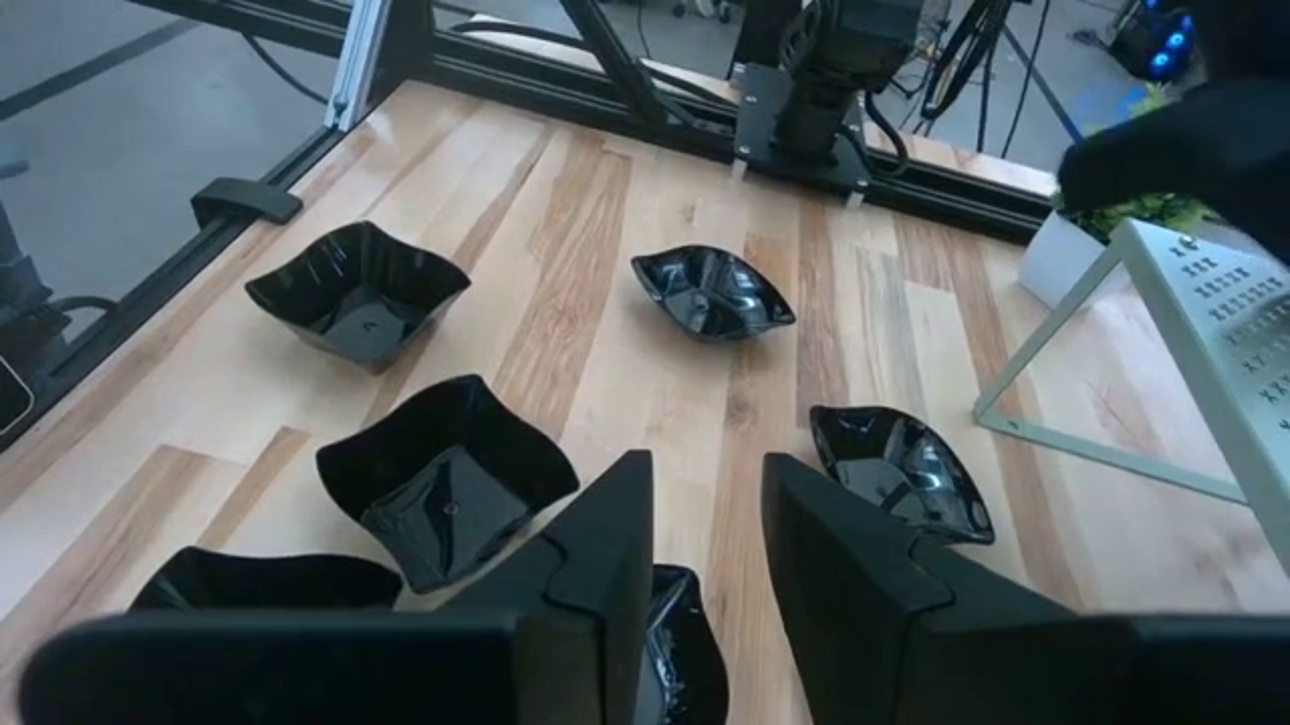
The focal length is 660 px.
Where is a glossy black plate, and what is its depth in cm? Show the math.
Position in the image: (359, 293)
Edge pixels: (314, 242), (410, 338)
Apparent size = sqrt((410 - 314)^2 + (338 - 242)^2) = 136 px
Actual size: about 7.5 cm
Distance from the camera = focal length * actual size / apparent size = 660 * 7.5 / 136 = 36.4 cm
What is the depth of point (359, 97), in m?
0.520
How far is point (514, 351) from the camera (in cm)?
39.0
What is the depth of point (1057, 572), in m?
0.358
